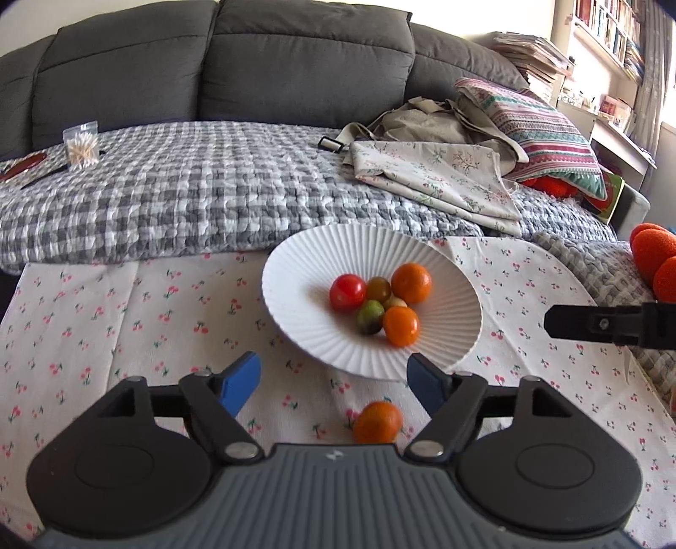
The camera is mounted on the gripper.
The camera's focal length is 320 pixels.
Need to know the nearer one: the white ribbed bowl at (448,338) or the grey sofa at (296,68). the white ribbed bowl
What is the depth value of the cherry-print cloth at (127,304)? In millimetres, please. 281 mm
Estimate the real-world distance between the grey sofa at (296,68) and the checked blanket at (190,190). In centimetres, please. 55.7 cm
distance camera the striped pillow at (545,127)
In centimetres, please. 56.3 cm
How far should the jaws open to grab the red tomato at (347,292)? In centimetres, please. 3.5 cm
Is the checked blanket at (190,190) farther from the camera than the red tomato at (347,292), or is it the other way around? the checked blanket
